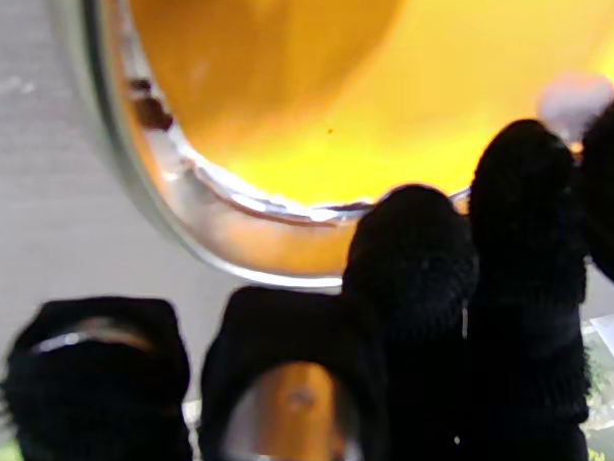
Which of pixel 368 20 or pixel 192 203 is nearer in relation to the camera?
pixel 368 20

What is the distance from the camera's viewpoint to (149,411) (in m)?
0.07

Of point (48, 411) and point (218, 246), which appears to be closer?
point (48, 411)

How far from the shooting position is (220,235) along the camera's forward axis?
12.8 cm

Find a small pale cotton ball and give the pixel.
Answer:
(573, 101)

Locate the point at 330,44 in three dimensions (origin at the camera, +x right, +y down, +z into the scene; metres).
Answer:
(0.004, -0.032, 0.097)

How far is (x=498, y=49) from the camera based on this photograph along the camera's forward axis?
0.11m

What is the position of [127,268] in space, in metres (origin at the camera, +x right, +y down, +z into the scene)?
(-0.052, 0.011, 0.165)

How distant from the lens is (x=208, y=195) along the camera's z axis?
0.413ft

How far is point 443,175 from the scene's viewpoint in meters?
0.16

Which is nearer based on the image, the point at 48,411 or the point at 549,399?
the point at 48,411

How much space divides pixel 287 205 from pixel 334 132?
3.1 cm

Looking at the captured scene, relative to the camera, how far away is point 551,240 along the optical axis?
0.09m

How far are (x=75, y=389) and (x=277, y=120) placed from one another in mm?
63

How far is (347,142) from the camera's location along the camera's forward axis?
12.8 centimetres

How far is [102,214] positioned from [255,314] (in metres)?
0.08

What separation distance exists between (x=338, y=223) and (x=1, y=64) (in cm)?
9.7

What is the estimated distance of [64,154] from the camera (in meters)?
0.11
